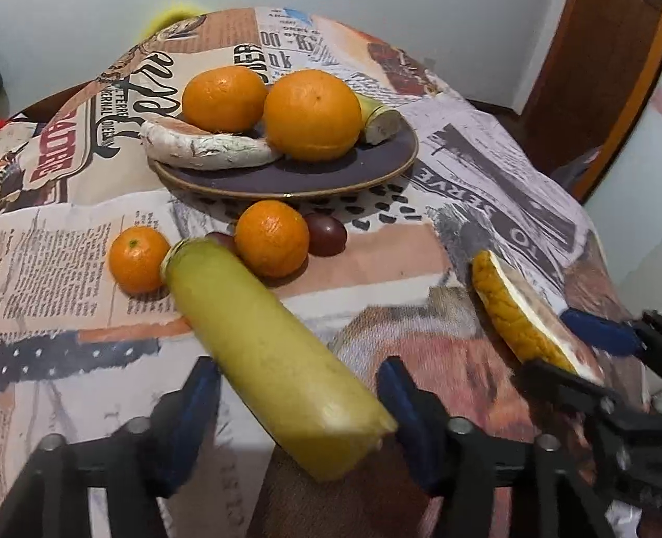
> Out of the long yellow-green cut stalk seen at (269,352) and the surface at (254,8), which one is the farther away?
The surface at (254,8)
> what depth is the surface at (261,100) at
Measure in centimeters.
21.2 centimeters
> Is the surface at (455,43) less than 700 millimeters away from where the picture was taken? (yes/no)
No
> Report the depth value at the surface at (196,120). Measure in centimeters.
20.1 centimeters
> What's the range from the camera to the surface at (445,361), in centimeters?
13.3 centimeters
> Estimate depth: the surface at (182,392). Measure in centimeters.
8.4 centimeters
